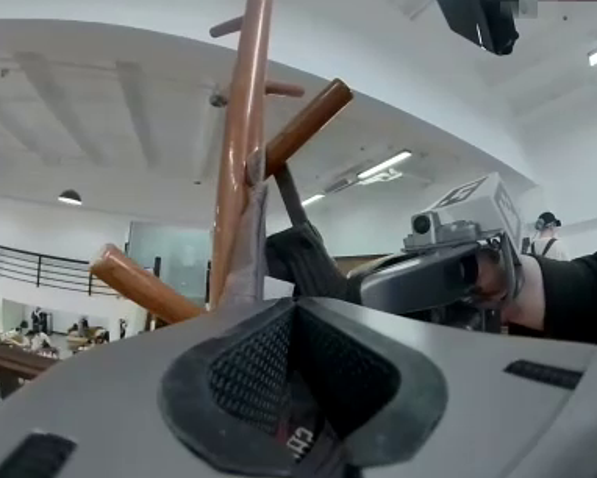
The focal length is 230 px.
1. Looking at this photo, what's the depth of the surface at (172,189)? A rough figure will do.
236 in
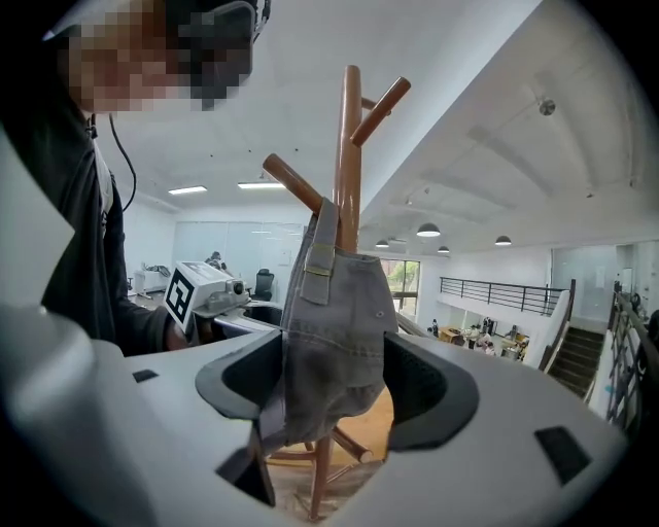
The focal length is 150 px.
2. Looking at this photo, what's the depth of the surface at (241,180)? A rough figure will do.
149 in
